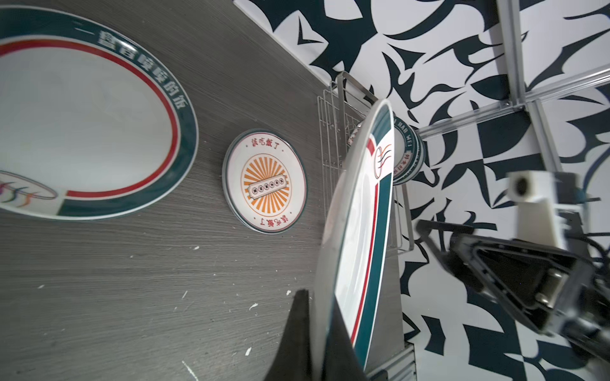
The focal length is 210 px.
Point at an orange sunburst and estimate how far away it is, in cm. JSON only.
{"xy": [265, 181], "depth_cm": 39.4}
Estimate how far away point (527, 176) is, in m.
0.230
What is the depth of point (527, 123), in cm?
66.6
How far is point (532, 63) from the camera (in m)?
0.572
